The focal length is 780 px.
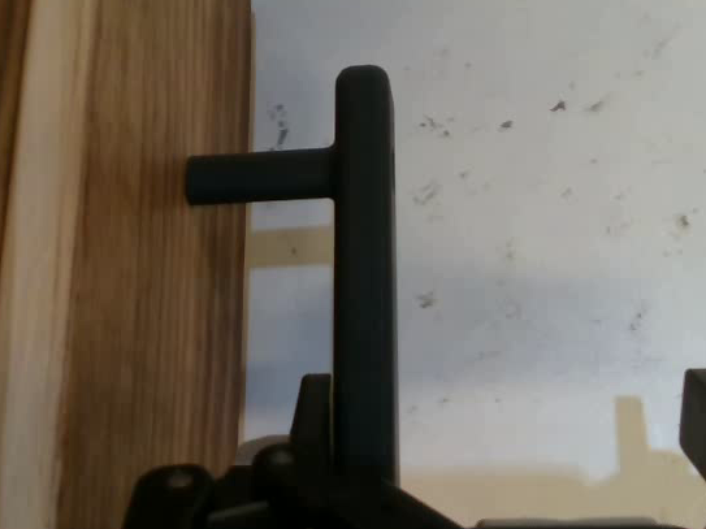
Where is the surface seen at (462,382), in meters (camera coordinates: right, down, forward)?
(0.035, 0.038, 0.255)

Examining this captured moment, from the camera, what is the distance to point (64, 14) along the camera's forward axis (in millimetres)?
168

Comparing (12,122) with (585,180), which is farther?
(585,180)

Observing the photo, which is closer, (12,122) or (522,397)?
(12,122)

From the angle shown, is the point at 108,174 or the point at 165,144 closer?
the point at 108,174

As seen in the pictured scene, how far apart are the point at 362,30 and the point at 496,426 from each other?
15.3cm

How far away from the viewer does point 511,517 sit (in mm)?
242

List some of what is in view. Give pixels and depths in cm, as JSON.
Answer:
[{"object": "drawer handle", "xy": [366, 272], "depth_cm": 19.2}]

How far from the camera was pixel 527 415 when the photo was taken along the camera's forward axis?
248 millimetres

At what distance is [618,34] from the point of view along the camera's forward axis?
0.901 feet

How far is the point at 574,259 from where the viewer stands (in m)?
0.258

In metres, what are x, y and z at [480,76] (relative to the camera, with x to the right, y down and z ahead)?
(0.046, -0.068, 0.281)

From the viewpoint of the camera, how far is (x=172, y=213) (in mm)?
214

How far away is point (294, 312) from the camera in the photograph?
273 mm

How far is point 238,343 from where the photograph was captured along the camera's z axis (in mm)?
270

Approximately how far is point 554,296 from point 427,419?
57mm

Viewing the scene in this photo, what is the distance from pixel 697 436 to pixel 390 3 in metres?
0.197

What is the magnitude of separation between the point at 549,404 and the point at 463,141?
95mm
